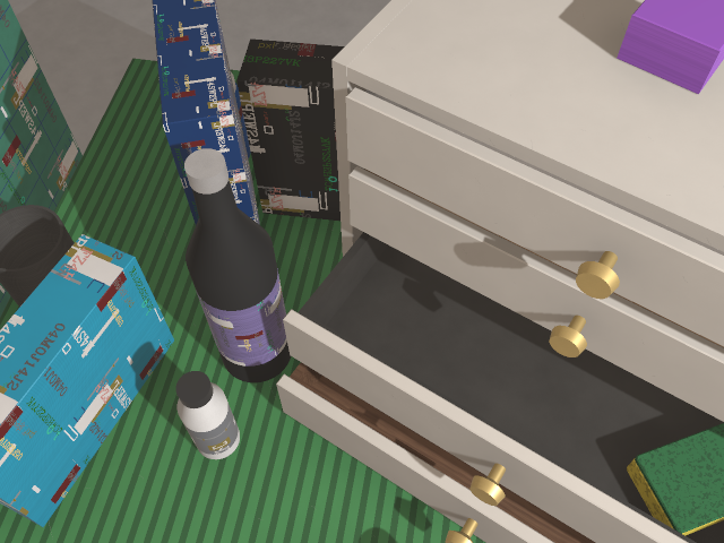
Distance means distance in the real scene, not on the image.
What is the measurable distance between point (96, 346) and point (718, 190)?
519mm

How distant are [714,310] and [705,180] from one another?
83mm

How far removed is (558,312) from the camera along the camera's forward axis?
57.2cm

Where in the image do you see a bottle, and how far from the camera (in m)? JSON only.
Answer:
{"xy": [235, 275], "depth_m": 0.613}

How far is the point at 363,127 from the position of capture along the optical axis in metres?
0.542

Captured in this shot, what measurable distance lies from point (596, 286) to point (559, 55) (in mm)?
172

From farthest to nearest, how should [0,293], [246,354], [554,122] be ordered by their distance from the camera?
[0,293] → [246,354] → [554,122]

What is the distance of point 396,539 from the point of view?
68.7 cm

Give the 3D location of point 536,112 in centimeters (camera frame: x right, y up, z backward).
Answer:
(11.8, 10.7, -49.6)

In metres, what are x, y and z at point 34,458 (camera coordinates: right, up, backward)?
(-0.284, -0.162, -0.639)

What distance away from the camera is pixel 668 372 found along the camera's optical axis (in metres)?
0.547

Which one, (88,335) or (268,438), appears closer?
(88,335)

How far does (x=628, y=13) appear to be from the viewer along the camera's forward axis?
0.552m

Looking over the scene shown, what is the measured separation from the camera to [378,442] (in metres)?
0.652

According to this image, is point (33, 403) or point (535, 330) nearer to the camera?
point (33, 403)

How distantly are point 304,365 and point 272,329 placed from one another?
47 mm

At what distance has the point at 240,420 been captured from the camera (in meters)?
0.752

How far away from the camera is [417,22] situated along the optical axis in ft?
1.801
